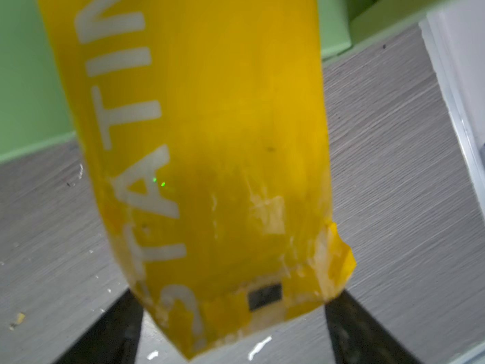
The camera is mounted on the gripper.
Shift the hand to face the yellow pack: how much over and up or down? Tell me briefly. The move is 1.1 centimeters to the left and 8.7 centimeters up.
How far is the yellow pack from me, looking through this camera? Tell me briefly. The depth is 5.3 centimeters.
